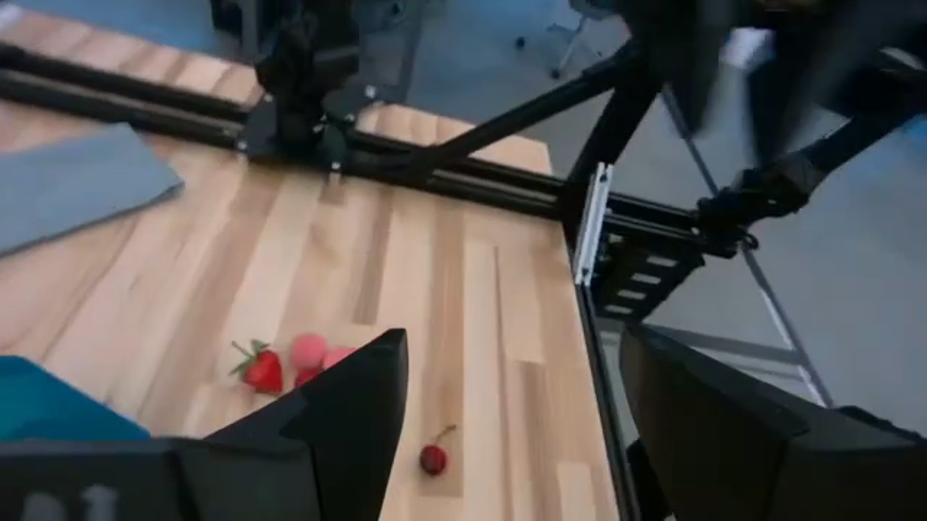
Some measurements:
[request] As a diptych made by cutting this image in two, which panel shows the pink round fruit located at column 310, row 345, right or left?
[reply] Left.
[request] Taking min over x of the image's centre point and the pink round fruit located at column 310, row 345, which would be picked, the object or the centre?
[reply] The object.
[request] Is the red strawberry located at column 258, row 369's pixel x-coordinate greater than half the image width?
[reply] No.
